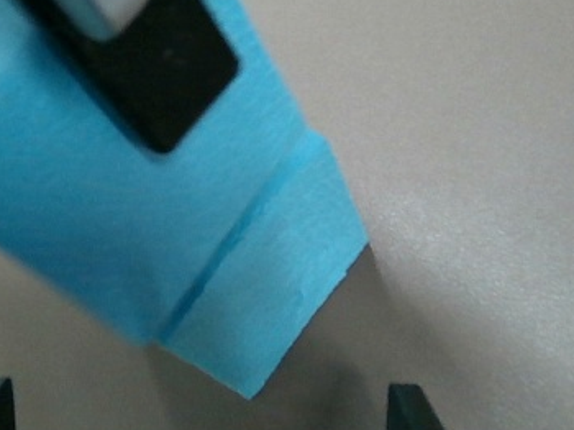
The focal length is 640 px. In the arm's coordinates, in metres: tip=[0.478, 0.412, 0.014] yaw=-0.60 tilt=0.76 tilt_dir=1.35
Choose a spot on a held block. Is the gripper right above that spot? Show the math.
Held block: at (33, 138)
Spot straight below the gripper: (206, 396)
Offset right in the picture ≈ 0.007 m (as if seen from straight overhead; perspective puts the point's pixel left of the landing spot)
Offset up in the picture ≈ 0.020 m
Picture right, in the arm's axes = (cos(yaw), sin(yaw)) = (cos(-0.60), sin(-0.60)) = (0.825, -0.565)
Picture up, in the arm's axes = (-sin(yaw), cos(yaw)) = (0.565, 0.825)
Move = offset right · picture right + offset up · picture up = 0.007 · (0.825, -0.565) + 0.020 · (0.565, 0.825) = (0.017, 0.013) m
Goal = tip + move = (0.478, 0.412) + (0.017, 0.013) = (0.495, 0.425) m
Distance to move = √(0.017² + 0.013²) = 0.021 m
Lined up (within 0.02 m)? 0.021 ≥ 0.02, so no
